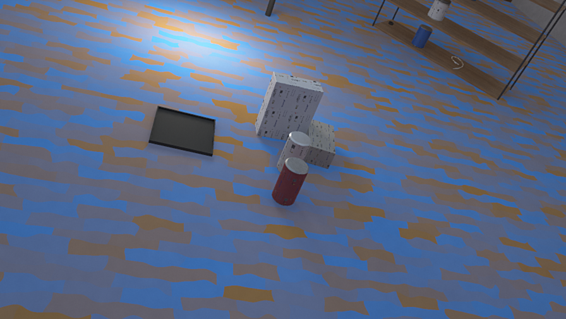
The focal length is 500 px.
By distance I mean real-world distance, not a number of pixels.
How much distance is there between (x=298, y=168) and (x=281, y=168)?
0.524ft

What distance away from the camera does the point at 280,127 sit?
5.073ft

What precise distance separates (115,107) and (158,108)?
120mm

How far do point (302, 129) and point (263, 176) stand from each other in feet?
0.800

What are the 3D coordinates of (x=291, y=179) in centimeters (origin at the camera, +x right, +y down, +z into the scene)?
(2.2, 5.1, 127.4)

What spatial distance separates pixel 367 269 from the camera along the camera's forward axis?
4.085 feet

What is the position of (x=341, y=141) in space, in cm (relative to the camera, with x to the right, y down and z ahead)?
(20.0, -6.1, 169.2)

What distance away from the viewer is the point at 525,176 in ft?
6.378

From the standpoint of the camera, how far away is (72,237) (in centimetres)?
103.3

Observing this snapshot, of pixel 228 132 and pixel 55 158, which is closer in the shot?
pixel 55 158

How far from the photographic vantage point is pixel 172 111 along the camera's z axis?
4.907ft

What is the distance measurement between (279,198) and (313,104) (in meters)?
0.347

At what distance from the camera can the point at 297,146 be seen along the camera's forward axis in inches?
54.03

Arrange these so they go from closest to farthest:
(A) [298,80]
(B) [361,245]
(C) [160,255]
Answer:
(C) [160,255] < (B) [361,245] < (A) [298,80]

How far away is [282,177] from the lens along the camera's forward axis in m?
1.289

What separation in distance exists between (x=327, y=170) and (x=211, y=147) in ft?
1.195

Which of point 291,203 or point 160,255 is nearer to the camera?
point 160,255

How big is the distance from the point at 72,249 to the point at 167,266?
194 millimetres

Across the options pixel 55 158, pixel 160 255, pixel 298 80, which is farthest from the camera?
pixel 298 80

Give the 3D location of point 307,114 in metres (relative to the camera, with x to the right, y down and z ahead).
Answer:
(0.075, -0.139, 1.529)

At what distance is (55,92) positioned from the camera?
1393 mm

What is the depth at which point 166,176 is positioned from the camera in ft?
4.173
